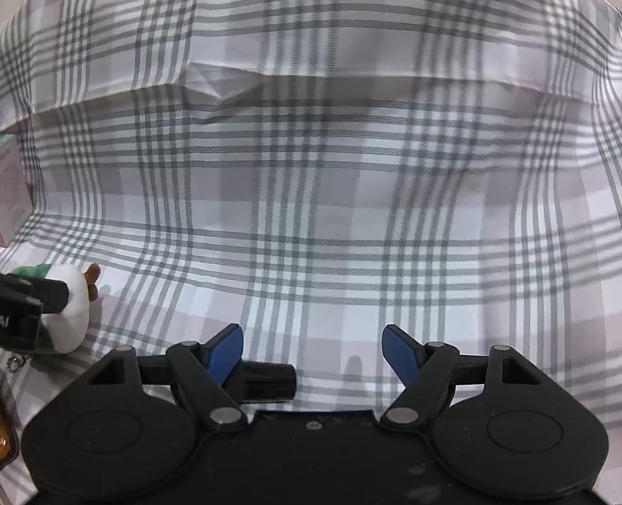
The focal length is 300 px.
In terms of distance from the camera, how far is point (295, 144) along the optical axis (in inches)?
7.24

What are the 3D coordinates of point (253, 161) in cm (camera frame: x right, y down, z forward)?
(-3.8, -6.0, 19.2)

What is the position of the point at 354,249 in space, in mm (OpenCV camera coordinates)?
(30, -2, 206)

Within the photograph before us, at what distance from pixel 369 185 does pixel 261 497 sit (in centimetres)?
17.8

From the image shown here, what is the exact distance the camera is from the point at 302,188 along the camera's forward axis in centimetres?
19.7

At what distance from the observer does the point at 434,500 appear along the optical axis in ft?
0.108

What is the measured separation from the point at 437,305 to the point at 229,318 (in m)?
0.142

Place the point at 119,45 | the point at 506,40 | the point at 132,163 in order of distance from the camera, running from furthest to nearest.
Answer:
the point at 132,163, the point at 119,45, the point at 506,40

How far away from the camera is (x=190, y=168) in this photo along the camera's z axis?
7.76 inches

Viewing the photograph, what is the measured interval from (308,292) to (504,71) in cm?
20.3

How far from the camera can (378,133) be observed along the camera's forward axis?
172mm

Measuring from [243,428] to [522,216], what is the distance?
0.724 feet

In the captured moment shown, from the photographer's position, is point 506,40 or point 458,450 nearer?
point 458,450

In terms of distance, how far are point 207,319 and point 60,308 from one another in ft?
0.333

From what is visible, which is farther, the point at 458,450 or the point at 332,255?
the point at 332,255

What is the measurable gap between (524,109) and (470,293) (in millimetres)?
134

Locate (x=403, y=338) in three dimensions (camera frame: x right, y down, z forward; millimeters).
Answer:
(36, 33, 110)

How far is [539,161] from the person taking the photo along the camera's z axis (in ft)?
0.545

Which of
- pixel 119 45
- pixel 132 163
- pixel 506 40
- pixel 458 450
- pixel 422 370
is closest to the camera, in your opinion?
pixel 458 450

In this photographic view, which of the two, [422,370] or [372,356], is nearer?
[422,370]

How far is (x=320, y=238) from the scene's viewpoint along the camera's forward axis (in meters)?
0.209

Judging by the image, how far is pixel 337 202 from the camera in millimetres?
196

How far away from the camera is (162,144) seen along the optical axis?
187mm
